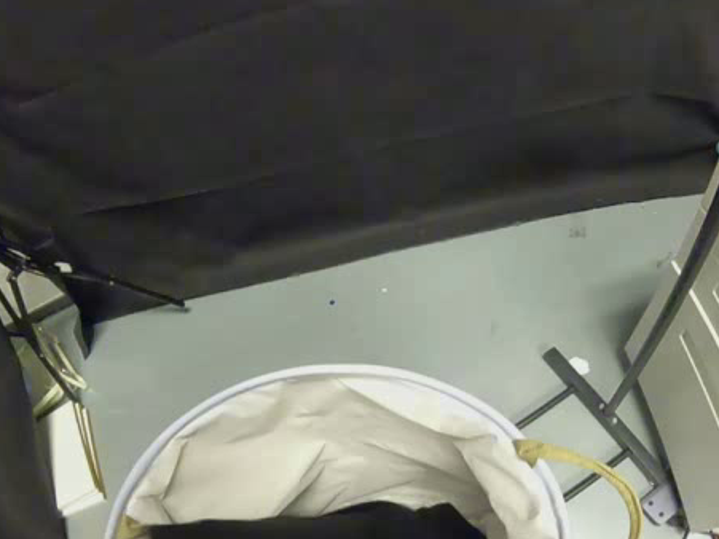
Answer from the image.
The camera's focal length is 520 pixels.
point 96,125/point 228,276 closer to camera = point 96,125
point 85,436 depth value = 877 mm
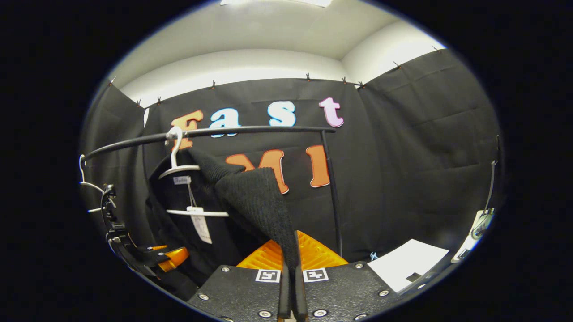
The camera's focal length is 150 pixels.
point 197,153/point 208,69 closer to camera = point 197,153
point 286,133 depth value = 1015 mm
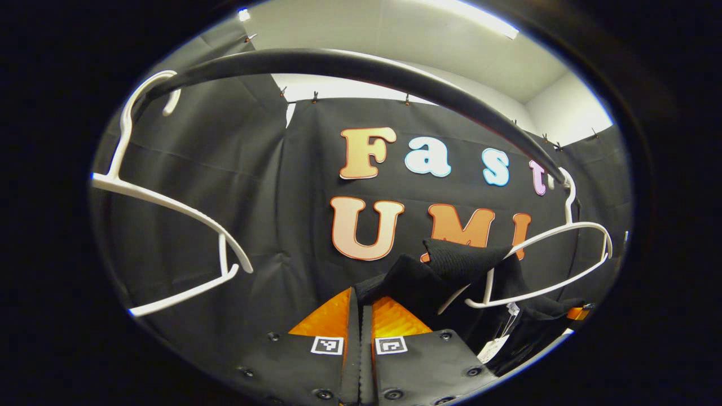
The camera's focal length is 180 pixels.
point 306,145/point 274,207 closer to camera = point 274,207
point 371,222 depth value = 801 mm
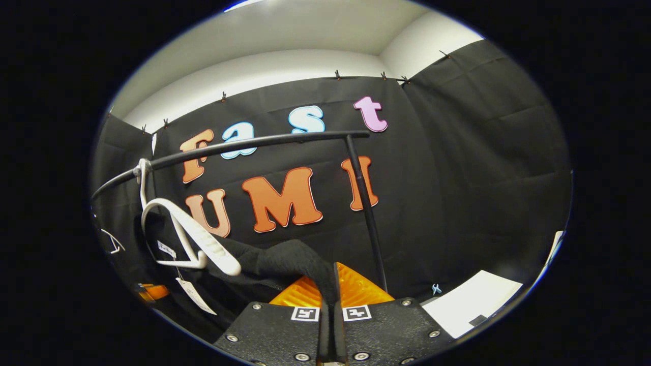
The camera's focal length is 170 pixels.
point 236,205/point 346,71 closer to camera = point 236,205
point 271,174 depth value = 829 mm
